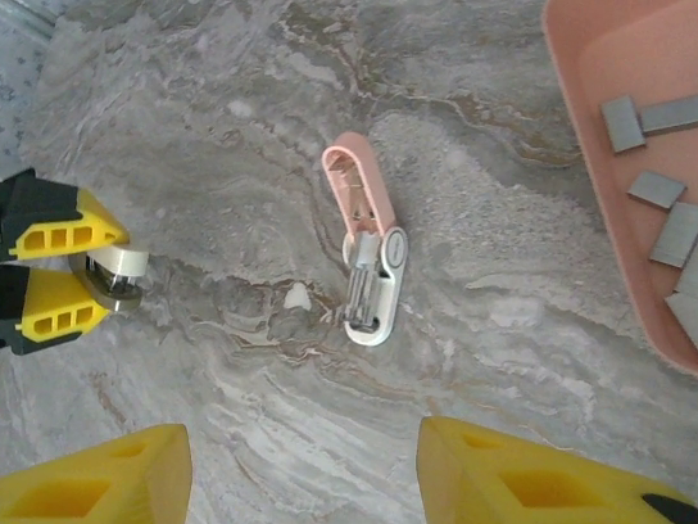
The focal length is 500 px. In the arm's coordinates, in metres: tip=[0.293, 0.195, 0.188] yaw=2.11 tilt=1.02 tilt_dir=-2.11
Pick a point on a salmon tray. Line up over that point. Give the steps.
Salmon tray: at (643, 36)
Where the gripper would land: (540, 455)
Gap right in the image ≈ 0.085 m
Gap up in the image ≈ 0.183 m
Image right, in the arm's axes = (cos(yaw), sin(yaw)) = (cos(2.11), sin(2.11)) = (-0.513, 0.858)
Image up, in the arm's axes = (-sin(yaw), cos(yaw)) = (-0.858, -0.513)
Move = gap right × image right + gap up × image up = 0.085 × (-0.513, 0.858) + 0.183 × (-0.858, -0.513) = (-0.201, -0.021) m
Goal = tip + move = (0.293, 0.195) + (-0.201, -0.021) = (0.092, 0.174) m
Length of the move = √((-0.201)² + (-0.021)²) = 0.202 m
Lined up before moving (within 0.02 m)? 0.202 ≥ 0.02, so no
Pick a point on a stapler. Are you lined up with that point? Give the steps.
Stapler: at (363, 248)
Where the gripper would land: (540, 455)
Gap right in the image ≈ -0.064 m
Gap up in the image ≈ 0.108 m
Image right, in the arm's axes = (cos(yaw), sin(yaw)) = (cos(2.11), sin(2.11)) = (-0.513, 0.858)
Image up, in the arm's axes = (-sin(yaw), cos(yaw)) = (-0.858, -0.513)
Move = gap right × image right + gap up × image up = -0.064 × (-0.513, 0.858) + 0.108 × (-0.858, -0.513) = (-0.060, -0.110) m
Goal = tip + move = (0.293, 0.195) + (-0.060, -0.110) = (0.233, 0.085) m
Length of the move = √((-0.060)² + (-0.110)²) = 0.125 m
Lined up (within 0.02 m)? 0.125 ≥ 0.02, so no
